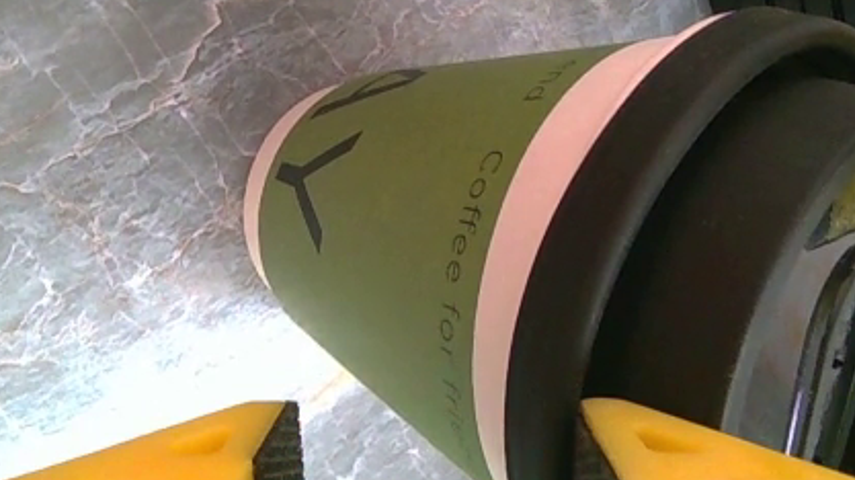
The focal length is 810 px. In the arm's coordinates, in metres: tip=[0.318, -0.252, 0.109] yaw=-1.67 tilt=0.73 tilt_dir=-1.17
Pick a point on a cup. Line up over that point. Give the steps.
Cup: pixel (411, 241)
Going straight down, the gripper lands at: (145, 257)
Offset right in the image: about 0.012 m
Offset up in the image: about 0.017 m
Image right, in the arm's axes = (cos(yaw), sin(yaw)) = (cos(-1.67), sin(-1.67)) = (-0.099, -0.995)
Image up, in the arm's axes = (-sin(yaw), cos(yaw)) = (0.995, -0.099)
Move = offset right * image right + offset up * image up = 0.012 * (-0.099, -0.995) + 0.017 * (0.995, -0.099) = (0.016, -0.014) m
Target = tip + move = (0.318, -0.252) + (0.016, -0.014) = (0.334, -0.266) m
Distance to move = sqrt(0.016^2 + (-0.014)^2) = 0.021 m
Already lined up (within 0.02 m)? 0.021 >= 0.02, so no
